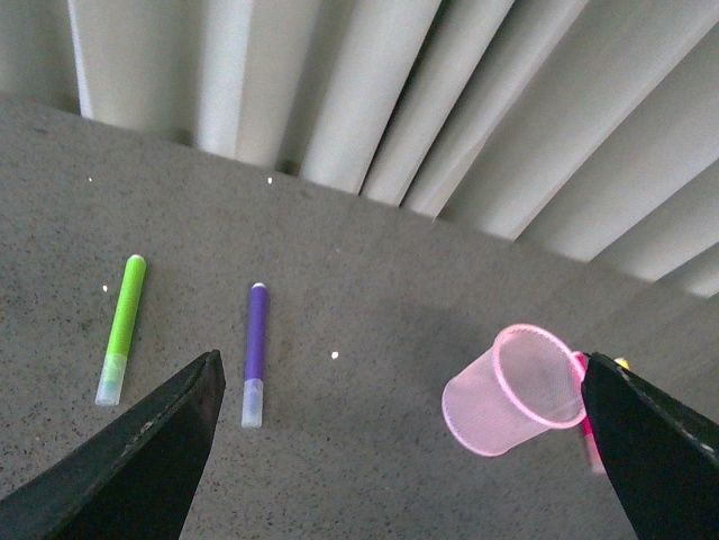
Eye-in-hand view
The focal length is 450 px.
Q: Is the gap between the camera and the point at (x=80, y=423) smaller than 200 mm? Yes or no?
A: No.
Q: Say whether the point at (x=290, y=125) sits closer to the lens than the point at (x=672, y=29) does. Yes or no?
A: No.
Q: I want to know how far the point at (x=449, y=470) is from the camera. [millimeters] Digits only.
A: 390
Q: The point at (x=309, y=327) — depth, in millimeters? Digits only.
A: 429
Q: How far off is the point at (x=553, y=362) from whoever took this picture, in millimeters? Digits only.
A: 392
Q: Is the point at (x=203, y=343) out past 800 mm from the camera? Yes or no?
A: No.
